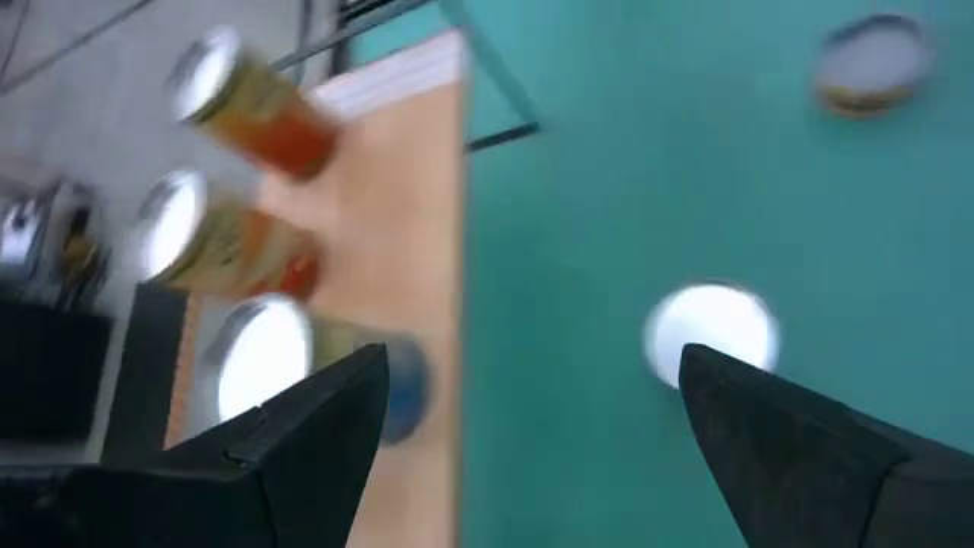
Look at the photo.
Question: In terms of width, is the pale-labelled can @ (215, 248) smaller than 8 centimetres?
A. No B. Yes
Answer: B

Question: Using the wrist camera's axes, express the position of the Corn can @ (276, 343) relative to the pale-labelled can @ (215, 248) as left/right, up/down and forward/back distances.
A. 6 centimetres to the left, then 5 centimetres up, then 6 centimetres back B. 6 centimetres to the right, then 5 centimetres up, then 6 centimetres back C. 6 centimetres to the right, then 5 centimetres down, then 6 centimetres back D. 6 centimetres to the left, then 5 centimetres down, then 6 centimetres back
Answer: C

